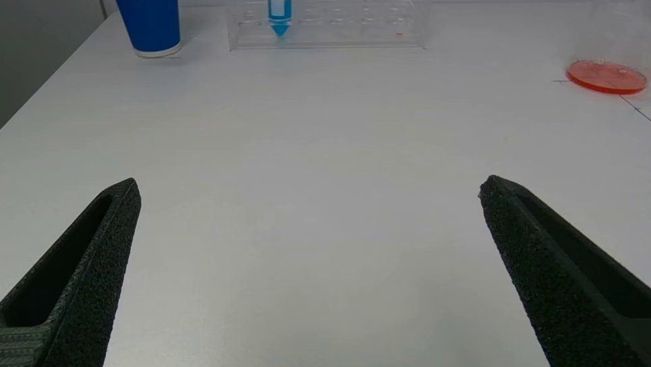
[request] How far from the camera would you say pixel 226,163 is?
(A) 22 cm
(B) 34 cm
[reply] B
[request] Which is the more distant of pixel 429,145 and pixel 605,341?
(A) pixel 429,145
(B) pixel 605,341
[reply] A
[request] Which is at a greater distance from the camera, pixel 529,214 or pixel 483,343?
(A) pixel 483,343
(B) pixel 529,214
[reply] A
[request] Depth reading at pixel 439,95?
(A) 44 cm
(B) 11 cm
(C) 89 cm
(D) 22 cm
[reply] A
